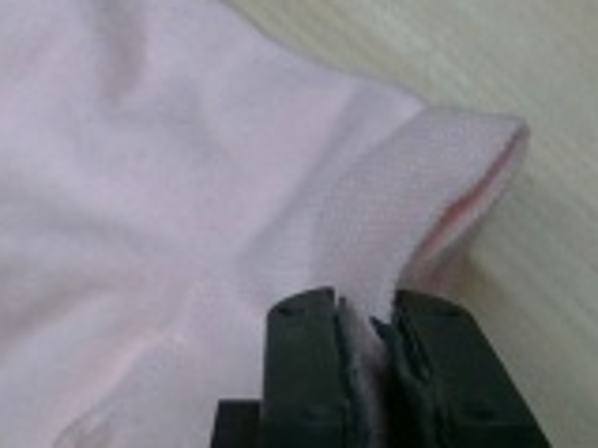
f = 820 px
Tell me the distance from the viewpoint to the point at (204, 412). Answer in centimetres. about 9.7 centimeters
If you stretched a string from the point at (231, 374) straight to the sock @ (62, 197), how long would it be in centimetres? about 4.4 centimeters
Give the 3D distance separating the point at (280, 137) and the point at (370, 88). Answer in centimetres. about 1.5 centimeters
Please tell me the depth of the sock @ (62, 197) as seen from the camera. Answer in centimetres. about 12.5 centimeters
